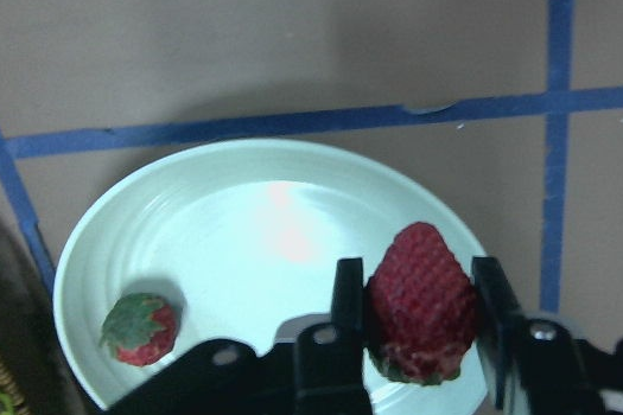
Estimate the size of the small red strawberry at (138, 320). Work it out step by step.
Physical size ~ 3.2 cm
Edges: (138, 293), (138, 365)
Size in pixels = 365 - 293 = 72 px
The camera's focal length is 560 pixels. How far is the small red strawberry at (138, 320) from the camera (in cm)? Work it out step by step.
Depth = focal length * physical size / size in pixels = 560 * 3.2 / 72 = 24.9 cm
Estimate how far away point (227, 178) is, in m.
0.23
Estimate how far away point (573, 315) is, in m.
0.28
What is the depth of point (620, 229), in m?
0.26
